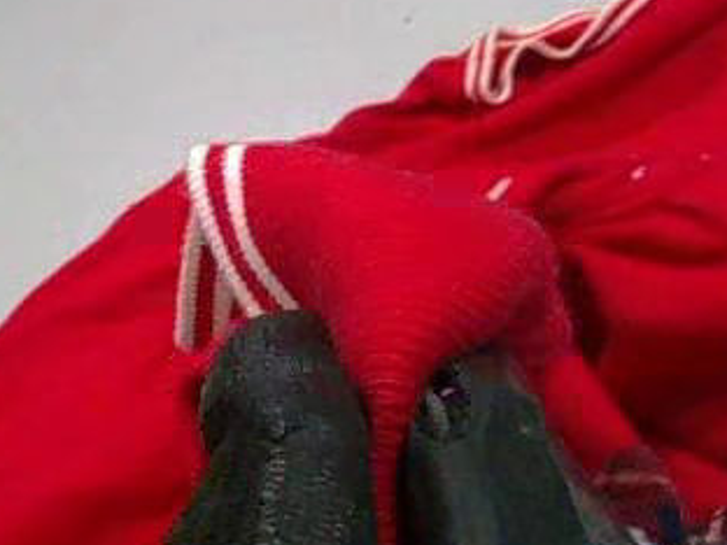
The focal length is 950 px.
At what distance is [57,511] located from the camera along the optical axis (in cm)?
25.9

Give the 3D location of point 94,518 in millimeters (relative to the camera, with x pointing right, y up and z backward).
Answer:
(-77, -71, -260)

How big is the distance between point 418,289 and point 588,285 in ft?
0.474

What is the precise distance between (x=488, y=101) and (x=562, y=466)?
283mm

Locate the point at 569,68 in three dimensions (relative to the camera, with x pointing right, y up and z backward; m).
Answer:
(0.072, 0.071, -0.333)

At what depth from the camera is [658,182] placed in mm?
232

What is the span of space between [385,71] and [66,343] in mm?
179

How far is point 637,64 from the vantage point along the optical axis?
1.065 ft

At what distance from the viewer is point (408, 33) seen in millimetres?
424

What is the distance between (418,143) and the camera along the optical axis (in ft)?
1.096

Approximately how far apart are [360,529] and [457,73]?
30.5 centimetres

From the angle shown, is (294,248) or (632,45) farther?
(632,45)

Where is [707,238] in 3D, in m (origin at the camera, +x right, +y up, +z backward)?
(0.076, 0.007, -0.212)

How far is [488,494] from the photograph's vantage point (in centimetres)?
6.3

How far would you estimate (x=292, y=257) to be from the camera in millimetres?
95

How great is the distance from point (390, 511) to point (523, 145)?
269mm

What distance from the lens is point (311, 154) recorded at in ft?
0.346

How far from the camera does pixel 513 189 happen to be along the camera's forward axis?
0.261 meters
